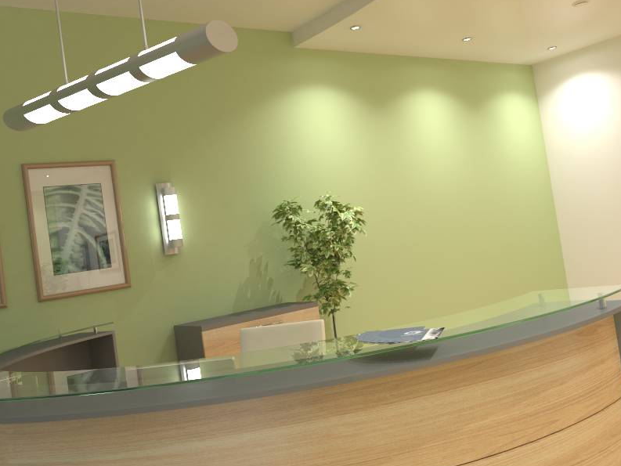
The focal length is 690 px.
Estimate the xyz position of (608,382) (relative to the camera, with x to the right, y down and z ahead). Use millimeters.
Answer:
(1096, 550, 2577)

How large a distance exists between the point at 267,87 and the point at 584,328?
4450 mm

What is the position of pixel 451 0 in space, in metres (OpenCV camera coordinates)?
(1.21, -1.99, 5.88)

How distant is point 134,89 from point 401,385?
13.7 ft

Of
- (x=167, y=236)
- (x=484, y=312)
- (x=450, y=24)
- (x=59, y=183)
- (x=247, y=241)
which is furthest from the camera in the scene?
(x=450, y=24)

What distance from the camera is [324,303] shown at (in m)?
6.10

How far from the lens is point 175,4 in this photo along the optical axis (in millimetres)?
5465

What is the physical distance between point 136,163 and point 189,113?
26.2 inches

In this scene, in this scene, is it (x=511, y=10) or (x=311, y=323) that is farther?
(x=511, y=10)

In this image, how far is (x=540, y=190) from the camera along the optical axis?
28.9 feet

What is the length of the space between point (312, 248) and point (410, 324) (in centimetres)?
369

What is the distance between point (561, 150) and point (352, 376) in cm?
760

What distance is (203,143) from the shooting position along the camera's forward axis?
5.92 meters

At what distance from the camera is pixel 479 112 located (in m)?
8.24

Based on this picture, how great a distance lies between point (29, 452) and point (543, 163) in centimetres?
793

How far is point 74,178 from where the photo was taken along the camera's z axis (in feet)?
17.1

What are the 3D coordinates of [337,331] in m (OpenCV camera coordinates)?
(0.26, 0.93, 6.61)

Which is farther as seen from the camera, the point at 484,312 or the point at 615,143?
the point at 615,143

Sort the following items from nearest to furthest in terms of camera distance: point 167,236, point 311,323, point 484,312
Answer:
1. point 484,312
2. point 311,323
3. point 167,236

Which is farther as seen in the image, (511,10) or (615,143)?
(615,143)

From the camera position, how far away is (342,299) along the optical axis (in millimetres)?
6678

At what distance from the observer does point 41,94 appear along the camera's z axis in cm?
512

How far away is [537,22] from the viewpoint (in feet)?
22.8
